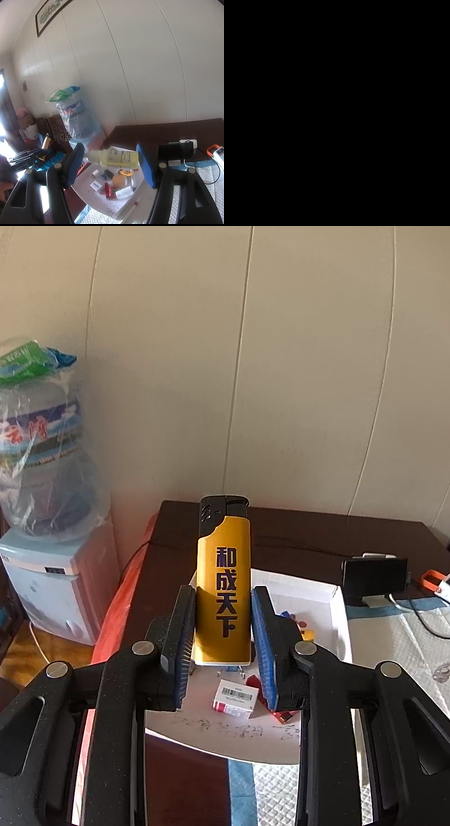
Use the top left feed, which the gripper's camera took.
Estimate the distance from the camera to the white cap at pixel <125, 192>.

25.6 centimetres

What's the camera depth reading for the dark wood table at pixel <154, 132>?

55.2 centimetres

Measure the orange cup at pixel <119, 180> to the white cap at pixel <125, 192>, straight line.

5.0 centimetres

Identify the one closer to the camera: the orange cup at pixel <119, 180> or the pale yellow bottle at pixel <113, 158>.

The pale yellow bottle

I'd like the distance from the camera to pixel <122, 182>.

28.9 centimetres

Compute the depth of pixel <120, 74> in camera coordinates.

64.1 centimetres

